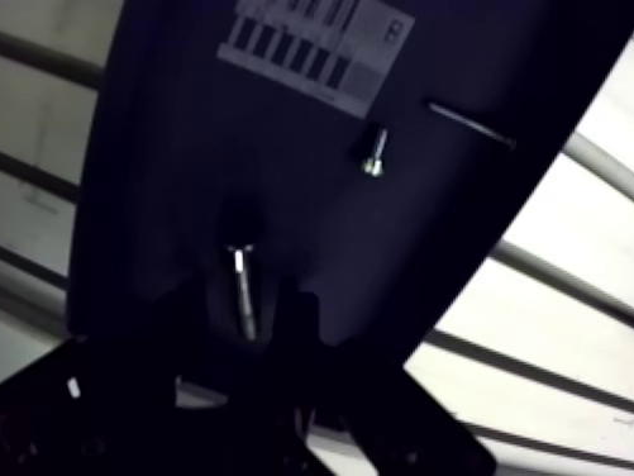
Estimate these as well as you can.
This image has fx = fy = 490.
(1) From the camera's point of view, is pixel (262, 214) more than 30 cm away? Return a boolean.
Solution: false
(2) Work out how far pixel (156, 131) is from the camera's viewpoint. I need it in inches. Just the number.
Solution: 6.1
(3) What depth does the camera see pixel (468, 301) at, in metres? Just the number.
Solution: 0.192
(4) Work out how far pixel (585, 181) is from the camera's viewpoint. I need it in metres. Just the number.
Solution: 0.160
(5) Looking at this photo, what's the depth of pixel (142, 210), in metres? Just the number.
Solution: 0.172
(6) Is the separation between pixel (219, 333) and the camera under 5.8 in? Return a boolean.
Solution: false
